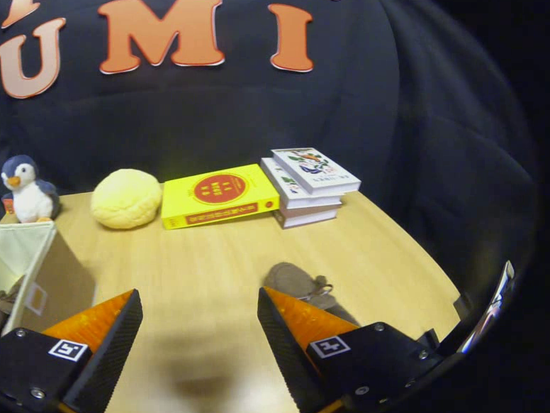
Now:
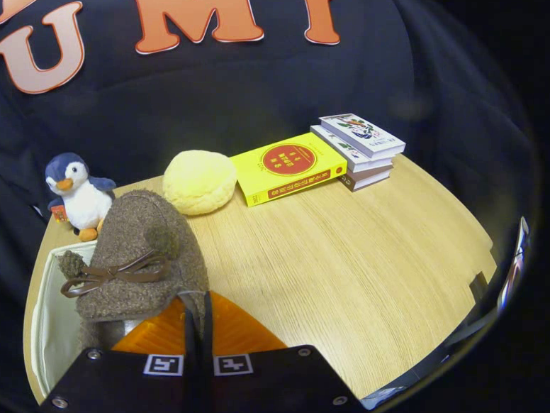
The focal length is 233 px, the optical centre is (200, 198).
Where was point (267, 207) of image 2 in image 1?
[184, 232]
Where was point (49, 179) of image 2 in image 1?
[3, 174]
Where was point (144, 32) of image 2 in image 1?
[109, 53]
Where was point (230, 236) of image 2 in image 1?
[137, 253]
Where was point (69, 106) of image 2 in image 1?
[42, 113]
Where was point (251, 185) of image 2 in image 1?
[172, 209]
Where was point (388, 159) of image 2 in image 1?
[334, 197]
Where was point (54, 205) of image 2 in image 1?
[6, 198]
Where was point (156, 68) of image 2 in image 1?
[117, 88]
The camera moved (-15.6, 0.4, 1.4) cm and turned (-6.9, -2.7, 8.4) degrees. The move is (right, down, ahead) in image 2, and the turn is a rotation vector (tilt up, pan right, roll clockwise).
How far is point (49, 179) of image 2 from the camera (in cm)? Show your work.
In image 1: (3, 174)
Lens distortion: too large to triangulate
Depth ≈ 42.9 cm
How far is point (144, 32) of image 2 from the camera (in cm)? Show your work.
In image 1: (109, 53)
Lens distortion: too large to triangulate
Depth ≈ 45.7 cm
